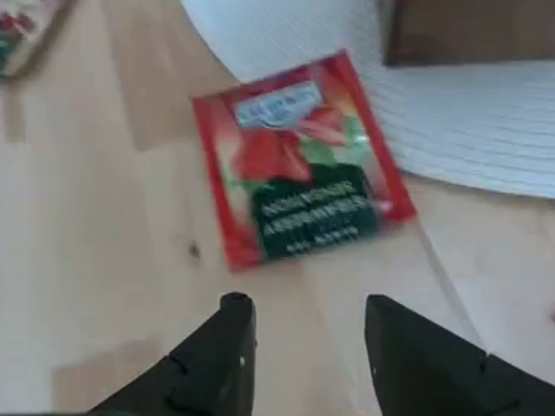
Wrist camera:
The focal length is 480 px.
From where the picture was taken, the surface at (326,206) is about 16.7 centimeters away.
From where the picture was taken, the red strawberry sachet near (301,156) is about 17.7 centimeters away.
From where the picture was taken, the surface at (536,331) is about 14.5 centimeters away.
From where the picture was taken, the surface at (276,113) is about 18.7 centimeters away.
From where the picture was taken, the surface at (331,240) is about 16.2 centimeters away.
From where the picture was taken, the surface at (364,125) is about 18.0 centimeters away.
